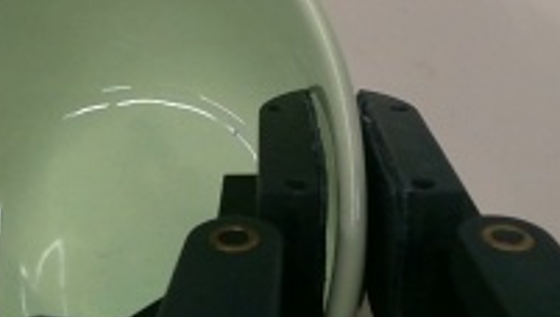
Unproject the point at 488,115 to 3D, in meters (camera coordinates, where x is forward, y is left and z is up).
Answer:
(0.135, -0.047, 0.010)

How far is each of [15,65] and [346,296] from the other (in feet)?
0.309

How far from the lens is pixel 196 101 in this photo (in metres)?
0.135

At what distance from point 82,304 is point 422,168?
0.086 m

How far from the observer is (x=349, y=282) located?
0.253 ft

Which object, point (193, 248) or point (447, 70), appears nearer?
point (193, 248)

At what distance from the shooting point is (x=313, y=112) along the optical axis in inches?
3.62

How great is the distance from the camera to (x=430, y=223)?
0.076 m

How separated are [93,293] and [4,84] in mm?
50

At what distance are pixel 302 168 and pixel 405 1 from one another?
0.083 meters

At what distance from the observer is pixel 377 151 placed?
8.6 centimetres

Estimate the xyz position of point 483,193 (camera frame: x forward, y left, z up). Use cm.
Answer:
(13.2, -4.4, -0.7)

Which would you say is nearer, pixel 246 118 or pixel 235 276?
pixel 235 276

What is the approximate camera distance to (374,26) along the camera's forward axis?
14.8 cm

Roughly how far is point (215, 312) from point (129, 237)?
80 mm

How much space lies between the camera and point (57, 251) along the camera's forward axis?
13.9 centimetres

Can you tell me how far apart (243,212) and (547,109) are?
82mm

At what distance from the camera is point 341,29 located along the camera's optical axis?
0.492 feet

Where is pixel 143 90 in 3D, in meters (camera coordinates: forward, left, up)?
(0.139, 0.032, 0.016)

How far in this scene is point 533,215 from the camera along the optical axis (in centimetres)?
12.8

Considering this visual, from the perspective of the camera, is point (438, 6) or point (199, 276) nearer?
point (199, 276)
